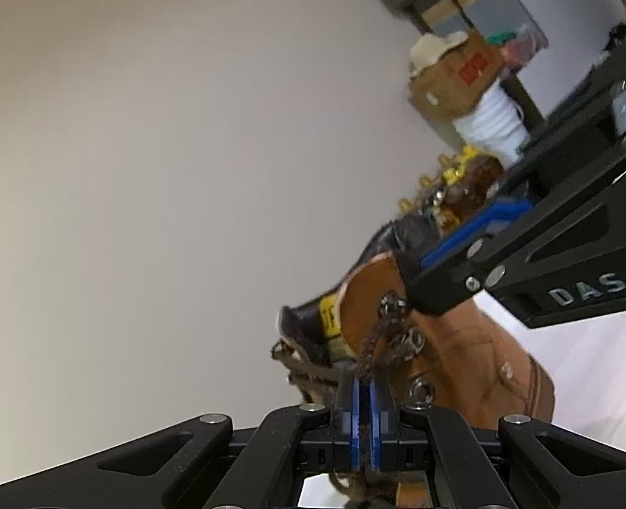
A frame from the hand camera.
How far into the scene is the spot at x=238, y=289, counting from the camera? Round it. 186 cm from the camera.
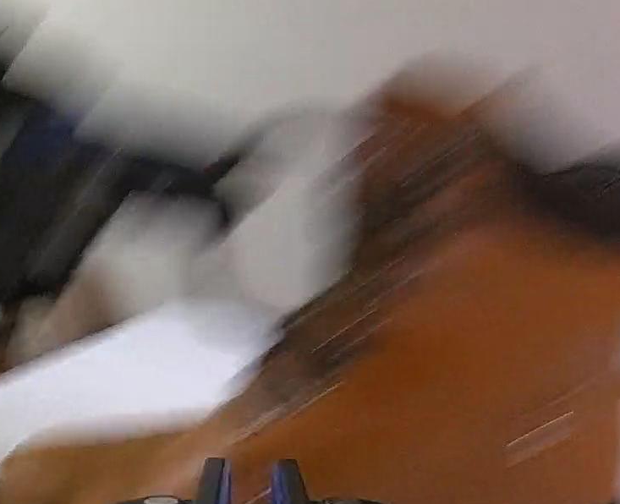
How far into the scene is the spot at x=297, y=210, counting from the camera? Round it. 206 cm from the camera.
